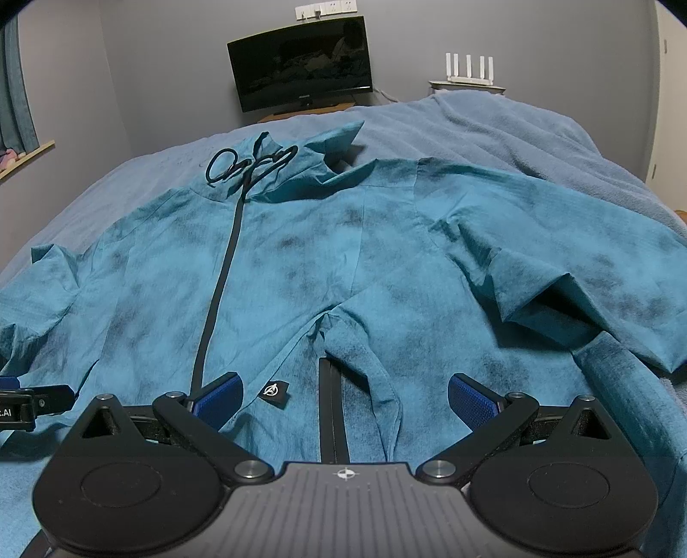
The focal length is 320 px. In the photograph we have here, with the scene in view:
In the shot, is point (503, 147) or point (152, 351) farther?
point (503, 147)

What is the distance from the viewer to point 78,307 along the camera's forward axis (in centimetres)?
33.2

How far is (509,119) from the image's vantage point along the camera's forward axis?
589 mm

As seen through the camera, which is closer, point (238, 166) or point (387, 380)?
point (387, 380)

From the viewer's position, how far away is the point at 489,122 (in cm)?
62.1

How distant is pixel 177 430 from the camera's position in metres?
0.064

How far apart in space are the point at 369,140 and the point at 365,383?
1.824 ft

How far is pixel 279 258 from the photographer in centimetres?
37.5

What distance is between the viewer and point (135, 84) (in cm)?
147.5

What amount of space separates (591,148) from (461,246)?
20.88 inches

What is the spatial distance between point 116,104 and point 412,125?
2.242 meters

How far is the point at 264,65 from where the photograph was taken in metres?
1.384

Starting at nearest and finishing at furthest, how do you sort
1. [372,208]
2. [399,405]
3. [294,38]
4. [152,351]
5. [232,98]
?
[399,405] → [152,351] → [372,208] → [294,38] → [232,98]

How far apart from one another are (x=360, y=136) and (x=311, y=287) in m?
0.477

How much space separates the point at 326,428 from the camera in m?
0.217

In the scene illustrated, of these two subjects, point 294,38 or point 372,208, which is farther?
point 294,38

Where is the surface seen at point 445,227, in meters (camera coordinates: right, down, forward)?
(0.113, -0.073, 0.351)

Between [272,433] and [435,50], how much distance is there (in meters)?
1.934

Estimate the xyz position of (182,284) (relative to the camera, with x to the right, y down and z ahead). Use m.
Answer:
(-0.212, -0.007, 0.366)

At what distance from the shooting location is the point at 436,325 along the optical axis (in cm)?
27.0

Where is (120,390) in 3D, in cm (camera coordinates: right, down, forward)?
(-23.4, 10.3, 25.0)

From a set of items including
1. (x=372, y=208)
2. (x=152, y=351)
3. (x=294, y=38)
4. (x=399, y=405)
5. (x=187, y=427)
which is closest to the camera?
(x=187, y=427)

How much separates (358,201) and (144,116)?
2.196 metres
